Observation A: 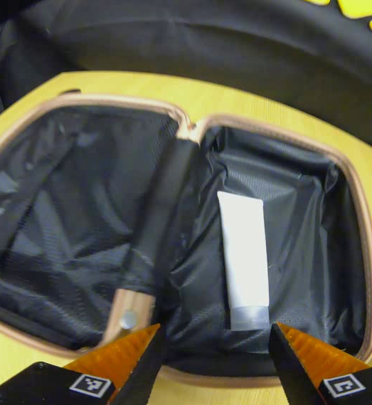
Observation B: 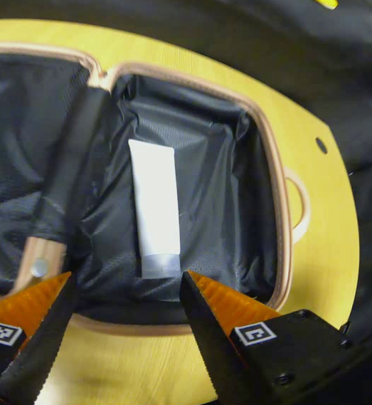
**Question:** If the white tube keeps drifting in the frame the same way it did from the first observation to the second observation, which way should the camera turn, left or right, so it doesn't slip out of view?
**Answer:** left

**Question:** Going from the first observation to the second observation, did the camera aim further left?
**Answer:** no

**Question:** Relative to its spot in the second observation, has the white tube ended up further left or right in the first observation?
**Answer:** right

